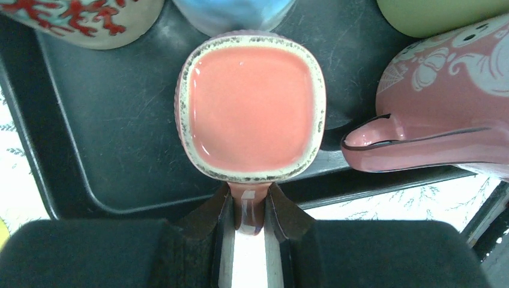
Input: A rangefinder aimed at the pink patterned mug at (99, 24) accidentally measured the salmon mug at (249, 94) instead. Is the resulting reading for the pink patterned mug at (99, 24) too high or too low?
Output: too low
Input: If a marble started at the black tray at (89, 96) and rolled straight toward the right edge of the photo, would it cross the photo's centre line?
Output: yes
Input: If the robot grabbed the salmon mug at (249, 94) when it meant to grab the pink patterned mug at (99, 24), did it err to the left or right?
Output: right
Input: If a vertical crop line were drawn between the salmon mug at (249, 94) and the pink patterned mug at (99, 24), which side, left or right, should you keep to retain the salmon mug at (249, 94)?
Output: right
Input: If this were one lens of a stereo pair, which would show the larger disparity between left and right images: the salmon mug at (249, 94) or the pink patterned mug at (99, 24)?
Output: the salmon mug
